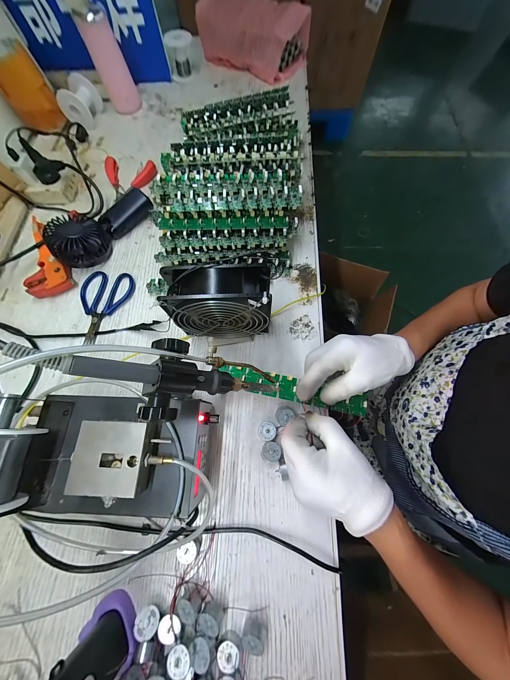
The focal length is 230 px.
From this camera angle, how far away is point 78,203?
44.4 cm

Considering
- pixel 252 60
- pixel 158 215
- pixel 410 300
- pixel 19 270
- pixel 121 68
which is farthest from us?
pixel 410 300

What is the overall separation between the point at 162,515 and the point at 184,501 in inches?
0.84

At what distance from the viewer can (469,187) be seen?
4.325 feet

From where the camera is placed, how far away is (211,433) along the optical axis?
12.30 inches

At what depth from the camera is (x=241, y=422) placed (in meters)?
0.313

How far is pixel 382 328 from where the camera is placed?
3.197 ft

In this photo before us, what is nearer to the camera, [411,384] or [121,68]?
[411,384]

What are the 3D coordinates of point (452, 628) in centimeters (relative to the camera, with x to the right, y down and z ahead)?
(18.2, 26.5, 21.2)

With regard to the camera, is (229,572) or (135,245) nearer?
(229,572)

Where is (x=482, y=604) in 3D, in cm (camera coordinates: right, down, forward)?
(21.4, 24.8, 21.7)

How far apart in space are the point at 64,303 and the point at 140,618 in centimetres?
42.2

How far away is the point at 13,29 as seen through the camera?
1.506 feet

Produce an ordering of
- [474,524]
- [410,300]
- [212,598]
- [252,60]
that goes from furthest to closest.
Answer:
1. [410,300]
2. [252,60]
3. [212,598]
4. [474,524]

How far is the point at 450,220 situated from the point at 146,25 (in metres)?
1.544

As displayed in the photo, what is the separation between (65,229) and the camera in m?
0.359

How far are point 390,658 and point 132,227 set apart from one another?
0.825 m

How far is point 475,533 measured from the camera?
19.8 centimetres

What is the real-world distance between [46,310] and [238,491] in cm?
40.4

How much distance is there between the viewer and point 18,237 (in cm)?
41.8

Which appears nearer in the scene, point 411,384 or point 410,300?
point 411,384

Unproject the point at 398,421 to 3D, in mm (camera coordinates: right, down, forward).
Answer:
(176, 100, 284)

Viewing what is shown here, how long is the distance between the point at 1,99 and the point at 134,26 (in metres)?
0.303
